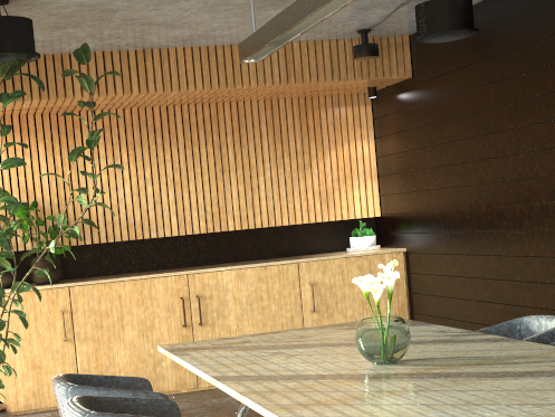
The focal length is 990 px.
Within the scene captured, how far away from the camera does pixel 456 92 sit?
9643mm

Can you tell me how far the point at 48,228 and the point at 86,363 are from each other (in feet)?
4.73

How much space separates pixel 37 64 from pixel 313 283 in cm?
367

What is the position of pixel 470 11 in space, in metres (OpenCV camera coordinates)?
(1.51, -1.54, 8.01)

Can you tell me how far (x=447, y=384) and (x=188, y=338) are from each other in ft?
19.6

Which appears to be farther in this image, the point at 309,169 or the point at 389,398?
the point at 309,169

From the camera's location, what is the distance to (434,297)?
1042 cm

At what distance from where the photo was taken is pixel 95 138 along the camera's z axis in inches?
311

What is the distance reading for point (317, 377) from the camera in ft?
16.6

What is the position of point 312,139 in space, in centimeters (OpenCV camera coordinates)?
(39, -78, 1139)

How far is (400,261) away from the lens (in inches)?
433

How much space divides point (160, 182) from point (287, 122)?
162 cm

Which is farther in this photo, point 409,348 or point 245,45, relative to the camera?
point 245,45

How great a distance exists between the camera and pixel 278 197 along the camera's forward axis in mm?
11249

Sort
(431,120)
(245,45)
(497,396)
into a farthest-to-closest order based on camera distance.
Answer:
(431,120) > (245,45) > (497,396)

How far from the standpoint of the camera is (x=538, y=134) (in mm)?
8342

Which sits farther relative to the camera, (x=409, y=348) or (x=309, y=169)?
(x=309, y=169)

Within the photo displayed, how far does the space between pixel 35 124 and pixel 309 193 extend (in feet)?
10.4

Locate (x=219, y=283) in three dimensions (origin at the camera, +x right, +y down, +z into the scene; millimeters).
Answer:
(-613, 789, 10397)

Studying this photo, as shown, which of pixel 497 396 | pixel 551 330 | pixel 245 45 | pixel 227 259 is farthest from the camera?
pixel 227 259

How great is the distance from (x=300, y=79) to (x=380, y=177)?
192 cm

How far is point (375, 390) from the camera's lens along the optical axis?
14.9ft

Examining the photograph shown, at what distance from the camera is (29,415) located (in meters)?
9.68
